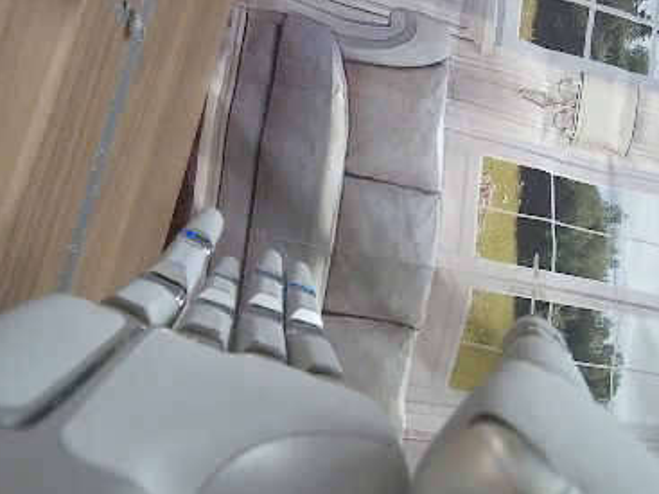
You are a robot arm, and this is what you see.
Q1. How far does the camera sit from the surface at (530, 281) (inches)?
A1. The camera is 23.8 inches from the surface at (530, 281).

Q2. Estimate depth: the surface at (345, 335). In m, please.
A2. Close to 0.599 metres.

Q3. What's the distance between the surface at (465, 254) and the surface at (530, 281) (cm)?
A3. I get 11.1 centimetres.

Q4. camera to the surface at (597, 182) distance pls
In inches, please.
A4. It's 26.2 inches away.

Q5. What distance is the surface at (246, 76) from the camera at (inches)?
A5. About 22.8 inches from the camera.

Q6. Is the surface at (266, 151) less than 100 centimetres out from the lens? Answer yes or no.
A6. Yes.

